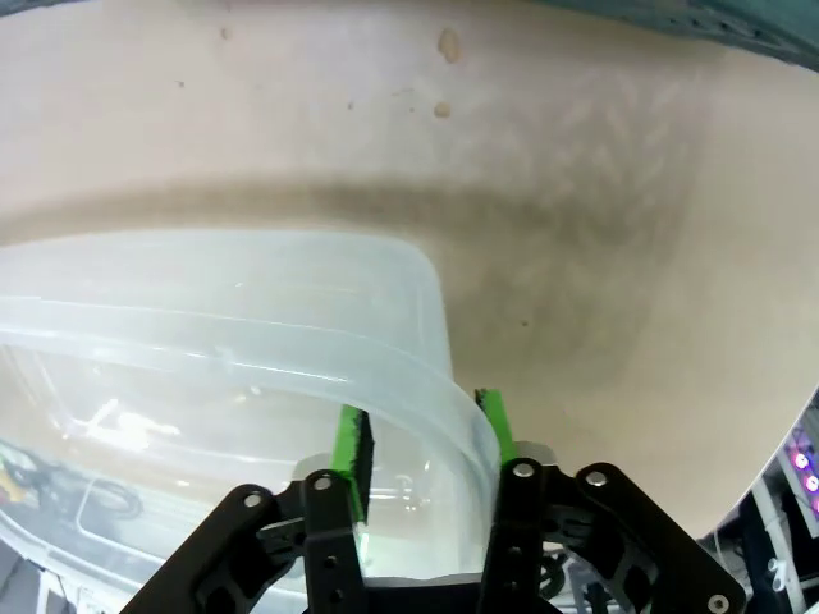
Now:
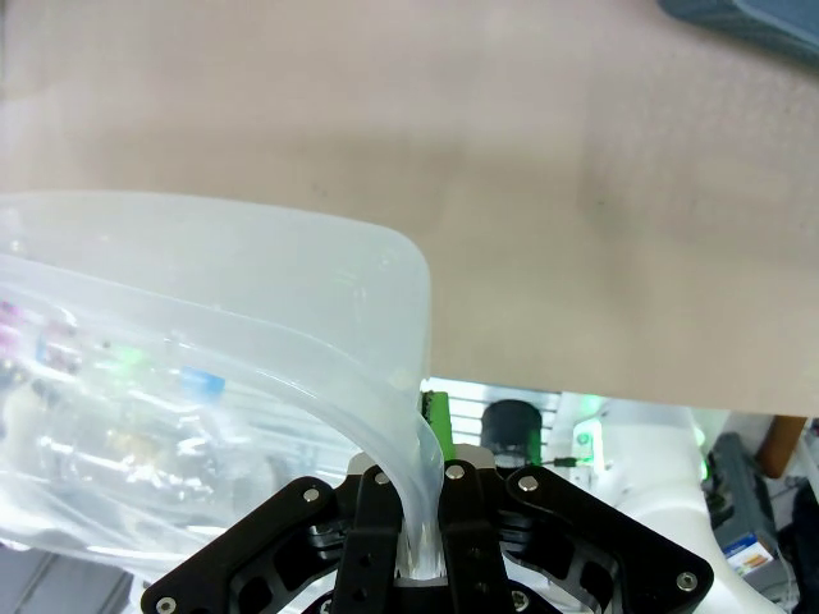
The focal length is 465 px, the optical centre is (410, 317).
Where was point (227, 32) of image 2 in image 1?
out of view
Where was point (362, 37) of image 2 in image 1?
out of view
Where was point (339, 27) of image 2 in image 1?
out of view
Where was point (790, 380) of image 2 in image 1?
hidden
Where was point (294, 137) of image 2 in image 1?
out of view
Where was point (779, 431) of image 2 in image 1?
hidden
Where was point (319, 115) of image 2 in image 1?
out of view
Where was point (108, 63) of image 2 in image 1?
out of view
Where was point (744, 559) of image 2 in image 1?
hidden
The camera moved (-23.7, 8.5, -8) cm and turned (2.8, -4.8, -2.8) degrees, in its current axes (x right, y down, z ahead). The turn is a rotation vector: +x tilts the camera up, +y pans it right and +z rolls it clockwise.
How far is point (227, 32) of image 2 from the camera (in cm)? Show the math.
Match in image 1: out of view, so can't triangulate
Depth ≈ 27.5 cm
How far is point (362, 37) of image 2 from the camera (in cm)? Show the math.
Match in image 1: out of view, so can't triangulate
Depth ≈ 26.5 cm
